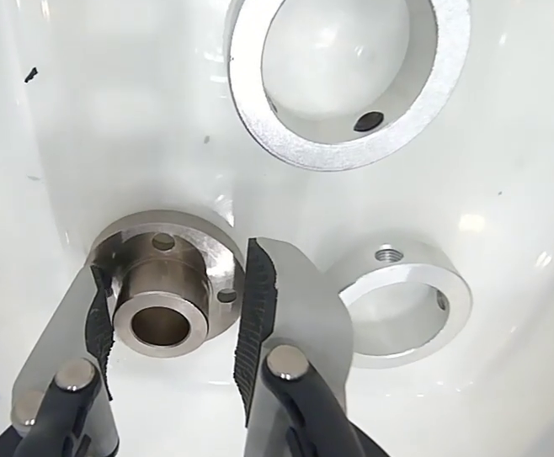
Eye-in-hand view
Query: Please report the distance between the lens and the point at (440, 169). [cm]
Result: About 12.6 cm
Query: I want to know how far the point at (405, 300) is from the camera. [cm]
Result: About 15.5 cm
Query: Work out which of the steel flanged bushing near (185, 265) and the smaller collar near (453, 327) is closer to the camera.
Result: The steel flanged bushing
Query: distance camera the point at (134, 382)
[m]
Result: About 0.171 m
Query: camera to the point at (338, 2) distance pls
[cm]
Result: About 10.0 cm
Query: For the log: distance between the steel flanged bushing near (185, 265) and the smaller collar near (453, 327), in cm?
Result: About 9.5 cm
